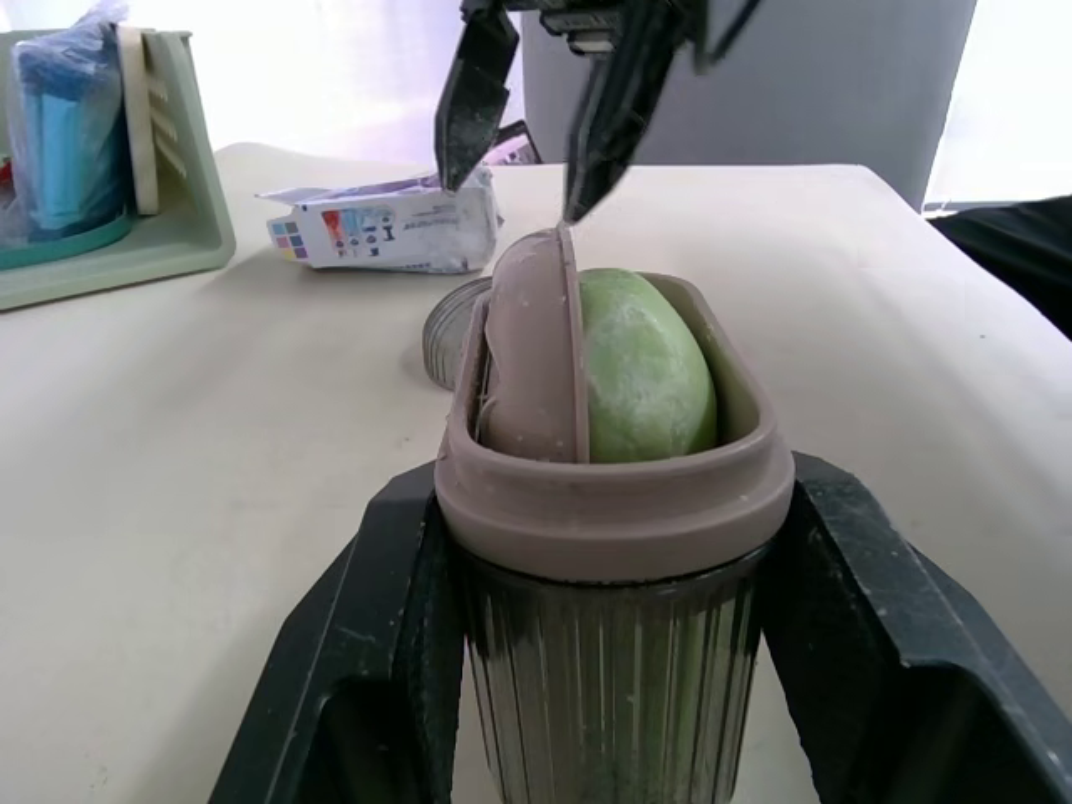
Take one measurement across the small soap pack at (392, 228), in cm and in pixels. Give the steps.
True span ≈ 12.9 cm
Endpoints: (274, 243), (498, 216)
Apparent span = √((498 − 274)² + (243 − 216)²) = 226 px
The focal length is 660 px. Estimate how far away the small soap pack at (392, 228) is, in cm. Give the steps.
Distance from the camera = focal length × true span / apparent span = 660 × 12.9 / 226 = 37.7 cm
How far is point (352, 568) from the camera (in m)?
0.065
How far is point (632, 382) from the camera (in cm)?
7.3
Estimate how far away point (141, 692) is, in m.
0.166
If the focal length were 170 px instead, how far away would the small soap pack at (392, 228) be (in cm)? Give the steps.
Distance from the camera = focal length × true span / apparent span = 170 × 12.9 / 226 = 9.7 cm
